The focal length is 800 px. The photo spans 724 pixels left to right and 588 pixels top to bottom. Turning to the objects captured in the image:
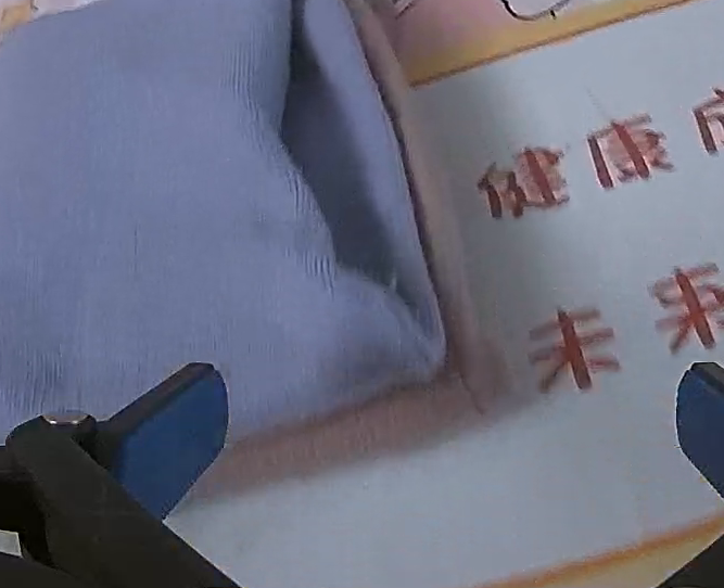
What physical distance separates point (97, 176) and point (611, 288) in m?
0.16

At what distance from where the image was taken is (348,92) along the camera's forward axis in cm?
24.5

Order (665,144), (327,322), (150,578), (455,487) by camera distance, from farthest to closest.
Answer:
1. (665,144)
2. (455,487)
3. (327,322)
4. (150,578)

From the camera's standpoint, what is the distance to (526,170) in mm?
261

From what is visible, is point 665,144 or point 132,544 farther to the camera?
point 665,144

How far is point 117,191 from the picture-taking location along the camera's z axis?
0.24 m

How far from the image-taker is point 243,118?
0.766 feet

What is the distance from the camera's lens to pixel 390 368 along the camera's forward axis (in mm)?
188

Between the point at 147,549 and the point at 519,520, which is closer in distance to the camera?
the point at 147,549

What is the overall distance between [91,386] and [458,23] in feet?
0.67

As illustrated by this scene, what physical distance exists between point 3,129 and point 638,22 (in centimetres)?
24.7

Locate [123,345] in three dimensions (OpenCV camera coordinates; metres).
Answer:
(-0.064, 0.015, 0.211)

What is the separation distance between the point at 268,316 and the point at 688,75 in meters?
0.17

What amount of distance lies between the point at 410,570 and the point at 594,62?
187mm

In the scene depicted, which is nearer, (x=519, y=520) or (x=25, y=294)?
(x=519, y=520)

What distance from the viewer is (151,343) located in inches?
8.21

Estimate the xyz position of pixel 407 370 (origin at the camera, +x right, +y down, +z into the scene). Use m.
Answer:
(0.010, 0.018, 0.188)

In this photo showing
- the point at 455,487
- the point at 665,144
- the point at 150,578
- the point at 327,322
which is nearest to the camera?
the point at 150,578

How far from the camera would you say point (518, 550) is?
0.20 metres

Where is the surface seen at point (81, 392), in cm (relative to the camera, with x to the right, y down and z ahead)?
(-7.5, 2.8, 20.8)

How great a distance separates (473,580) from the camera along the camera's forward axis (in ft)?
0.65

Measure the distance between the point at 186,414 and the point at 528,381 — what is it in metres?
0.13

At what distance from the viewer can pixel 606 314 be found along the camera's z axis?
224 mm
